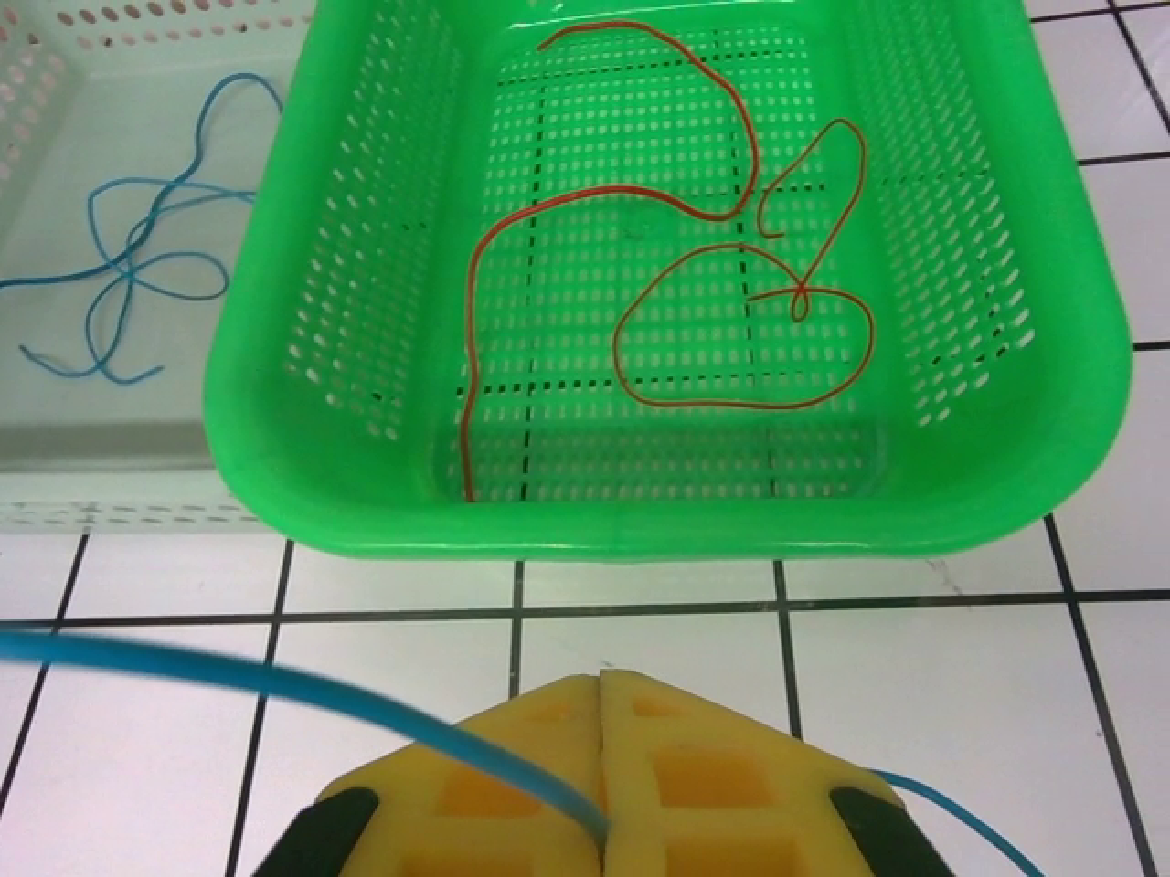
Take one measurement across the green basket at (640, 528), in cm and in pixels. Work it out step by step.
Physical span ≈ 26.4 cm
Edge pixels: (234, 280), (1114, 280)
Span in pixels = 1114 - 234 = 880 px
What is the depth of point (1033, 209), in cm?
21.1
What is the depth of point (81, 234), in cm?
39.9
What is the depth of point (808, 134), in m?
0.352
